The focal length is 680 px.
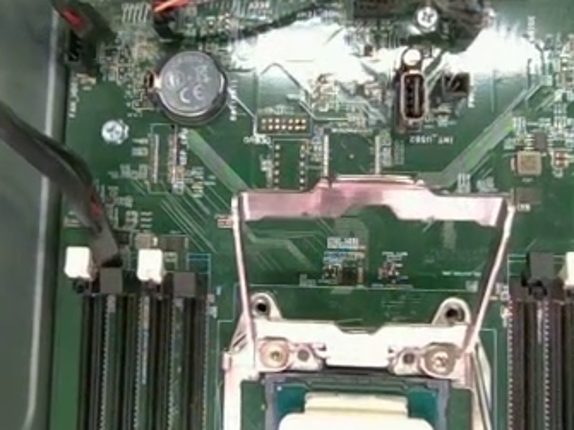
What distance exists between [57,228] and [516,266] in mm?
137

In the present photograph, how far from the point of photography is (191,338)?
19.9 cm

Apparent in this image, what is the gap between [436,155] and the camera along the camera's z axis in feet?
0.663

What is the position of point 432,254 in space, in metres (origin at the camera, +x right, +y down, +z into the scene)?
(0.042, 0.011, 0.200)

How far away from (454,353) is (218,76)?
0.105m

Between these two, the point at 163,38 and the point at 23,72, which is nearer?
the point at 23,72

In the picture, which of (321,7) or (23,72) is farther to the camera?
(321,7)

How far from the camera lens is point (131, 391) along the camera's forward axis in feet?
0.648

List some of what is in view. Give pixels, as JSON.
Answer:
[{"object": "cover", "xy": [370, 196]}]

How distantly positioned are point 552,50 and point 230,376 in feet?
0.444

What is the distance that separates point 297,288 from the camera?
0.660 feet

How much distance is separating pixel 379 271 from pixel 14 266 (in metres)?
0.103

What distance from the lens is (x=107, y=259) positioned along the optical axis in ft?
0.614

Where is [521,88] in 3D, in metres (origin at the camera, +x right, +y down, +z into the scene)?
(0.070, -0.038, 0.202)

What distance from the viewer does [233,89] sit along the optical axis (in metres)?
0.207

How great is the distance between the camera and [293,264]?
0.661 feet

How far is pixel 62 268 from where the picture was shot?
204mm
